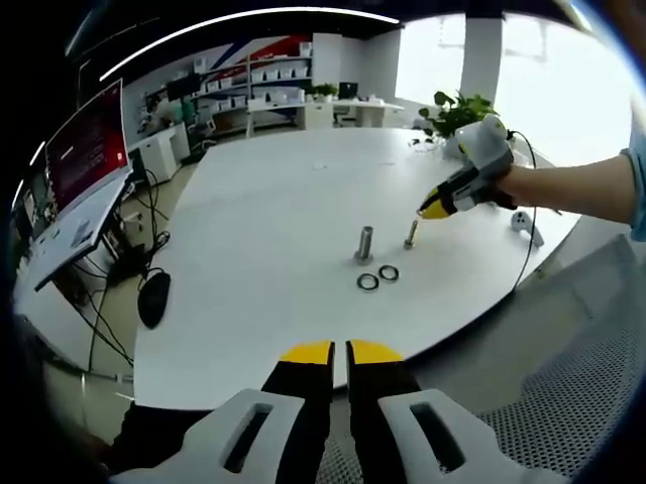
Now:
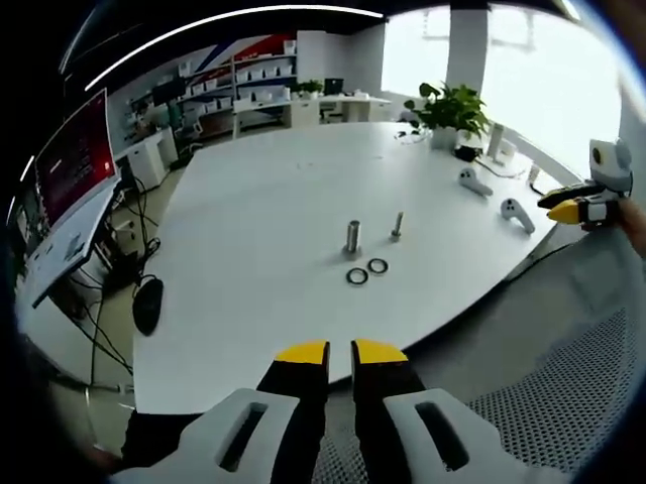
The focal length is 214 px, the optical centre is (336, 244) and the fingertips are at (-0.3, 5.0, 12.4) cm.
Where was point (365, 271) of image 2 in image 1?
[376, 277]
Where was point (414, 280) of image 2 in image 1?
[424, 289]
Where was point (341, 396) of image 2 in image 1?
[346, 398]
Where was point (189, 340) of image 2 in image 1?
[194, 336]
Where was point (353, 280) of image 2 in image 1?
[364, 286]
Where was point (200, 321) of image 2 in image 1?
[206, 317]
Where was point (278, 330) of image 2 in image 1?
[285, 330]
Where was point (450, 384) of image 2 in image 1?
[453, 393]
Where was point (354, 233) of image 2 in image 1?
[368, 239]
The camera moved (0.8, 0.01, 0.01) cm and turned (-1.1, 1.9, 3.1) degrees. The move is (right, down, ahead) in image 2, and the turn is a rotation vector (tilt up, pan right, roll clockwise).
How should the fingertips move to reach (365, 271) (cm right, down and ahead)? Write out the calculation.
In image 1: (376, 277)
Lens distortion: small
Without the rotation = (376, 277) rotated by (1.1, -1.9, -3.1) degrees = (370, 271)
Parallax in x = 370 − 365 = 5 px, too small to triangulate
Depth ≈ 34.2 cm
Right of the camera = (x − centre x) × depth / focal length = (365 − 336) × 34.2 / 214 = 4.6 cm
Down from the camera = (y − centre y) × depth / focal length = (271 − 244) × 34.2 / 214 = 4.3 cm
Offset = (right, down, depth) − fingertips = (4.6, 4.3, 34.2) − (-0.3, 5.0, 12.4) = (4.9, -0.7, 21.8) cm
Would closing now pinch that exact spot? no
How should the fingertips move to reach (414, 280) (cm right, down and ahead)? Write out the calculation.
In image 1: (424, 289)
Lens distortion: small
Without the rotation = (424, 289) rotated by (1.1, -1.9, -3.1) degrees = (418, 280)
Parallax in x = 418 − 414 = 4 px, too small to triangulate
Depth ≈ 33.0 cm
Right of the camera ≈ 12.7 cm
Down from the camera ≈ 5.9 cm
Offset = (right, down, depth) − fingertips = (12.7, 5.9, 33.0) − (-0.3, 5.0, 12.4) = (13.0, 0.9, 20.6) cm
Would closing now pinch that exact spot? no
